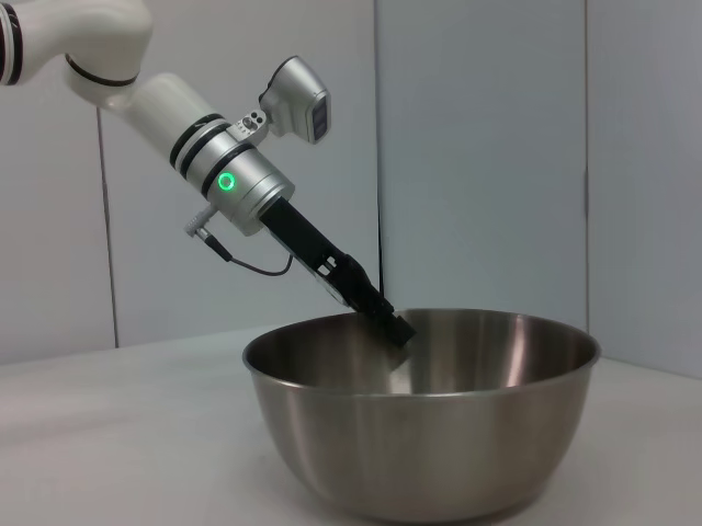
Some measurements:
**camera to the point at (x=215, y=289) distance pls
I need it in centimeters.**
91.5 cm

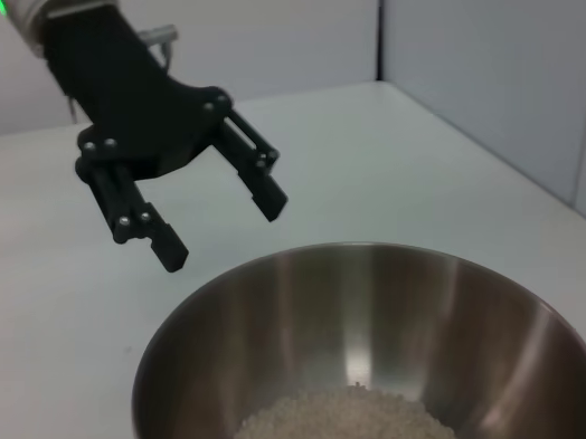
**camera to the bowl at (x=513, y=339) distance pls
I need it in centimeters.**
36.7 cm

